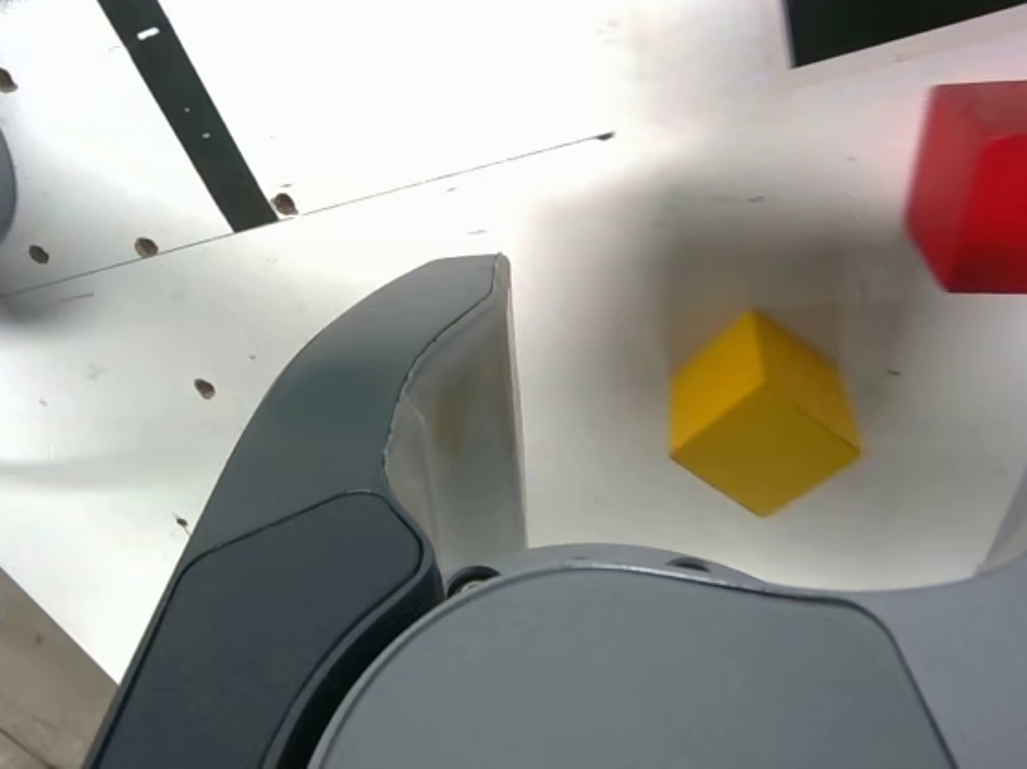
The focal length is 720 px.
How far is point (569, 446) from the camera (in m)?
0.282
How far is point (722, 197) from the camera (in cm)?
21.4
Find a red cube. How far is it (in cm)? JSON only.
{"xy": [1011, 188], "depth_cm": 15.8}
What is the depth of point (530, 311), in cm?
25.1
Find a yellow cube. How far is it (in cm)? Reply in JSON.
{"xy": [762, 414], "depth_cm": 20.5}
